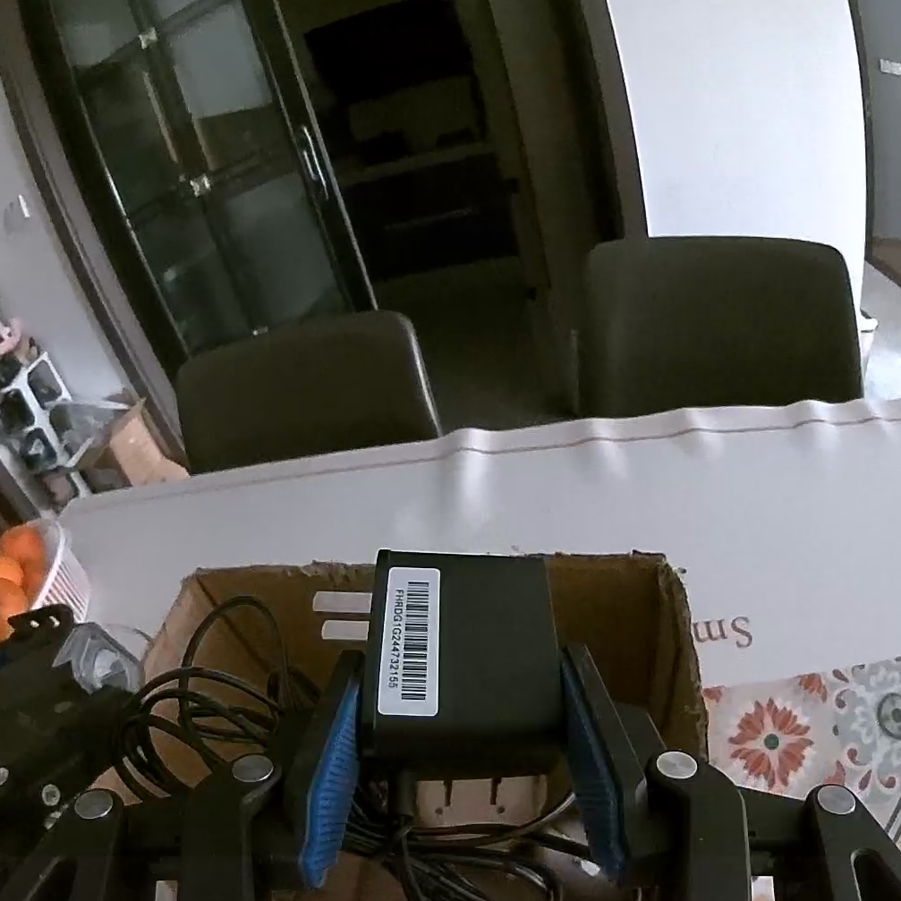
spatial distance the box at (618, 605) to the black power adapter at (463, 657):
127 mm
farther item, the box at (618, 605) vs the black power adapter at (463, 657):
The box
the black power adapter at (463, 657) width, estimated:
39 mm
